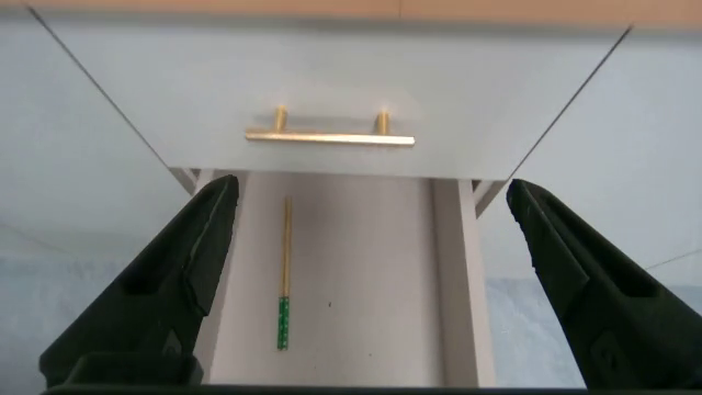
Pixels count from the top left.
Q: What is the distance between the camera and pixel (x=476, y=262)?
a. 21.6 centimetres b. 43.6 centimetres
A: b. 43.6 centimetres
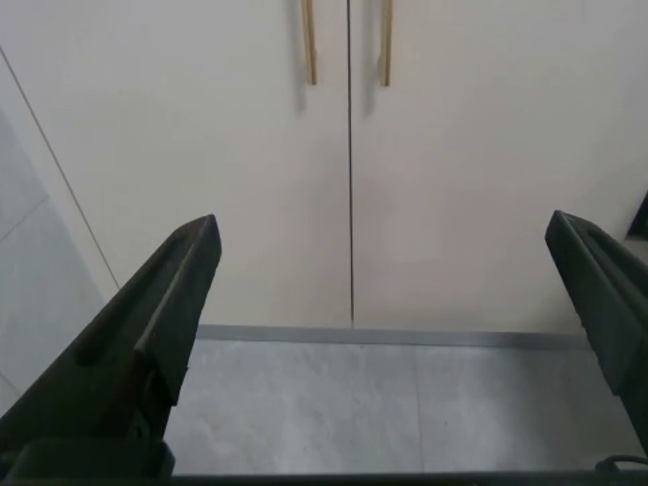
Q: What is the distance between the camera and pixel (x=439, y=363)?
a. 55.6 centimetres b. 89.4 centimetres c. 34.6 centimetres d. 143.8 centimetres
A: b. 89.4 centimetres
